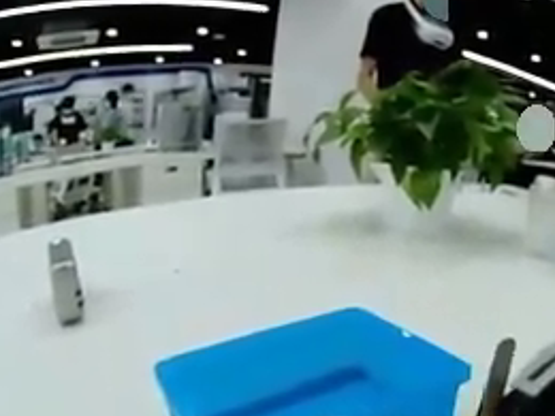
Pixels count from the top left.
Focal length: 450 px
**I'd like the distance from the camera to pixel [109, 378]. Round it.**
14 inches

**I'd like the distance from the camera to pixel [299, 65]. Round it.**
141 inches

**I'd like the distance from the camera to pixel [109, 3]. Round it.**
177 inches

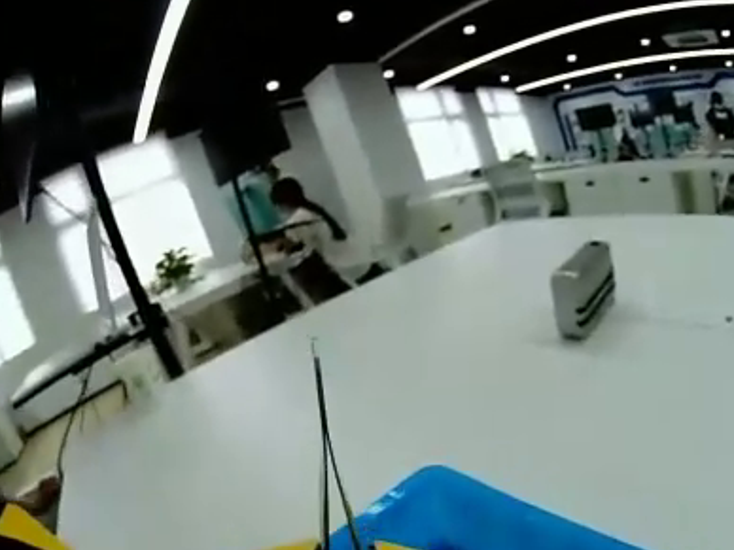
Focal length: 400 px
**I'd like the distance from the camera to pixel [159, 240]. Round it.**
155 inches

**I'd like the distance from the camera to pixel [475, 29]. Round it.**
154 inches

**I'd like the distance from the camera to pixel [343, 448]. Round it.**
11 inches

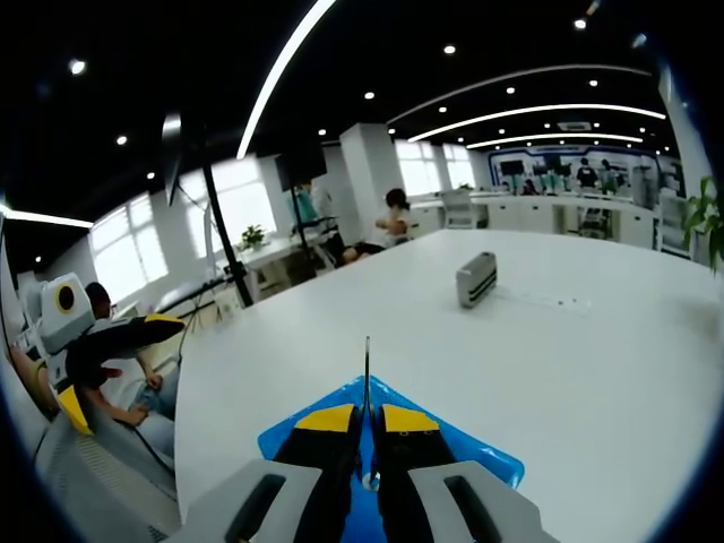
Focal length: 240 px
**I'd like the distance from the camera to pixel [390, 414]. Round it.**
4 inches

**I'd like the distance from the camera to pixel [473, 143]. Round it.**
205 inches

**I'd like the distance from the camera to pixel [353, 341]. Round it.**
15 inches

